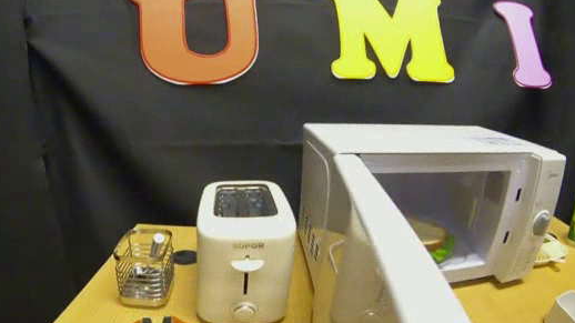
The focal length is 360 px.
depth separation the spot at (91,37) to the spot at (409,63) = 194 millimeters
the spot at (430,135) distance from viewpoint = 554 millimeters
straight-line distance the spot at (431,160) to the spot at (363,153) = 97 millimeters
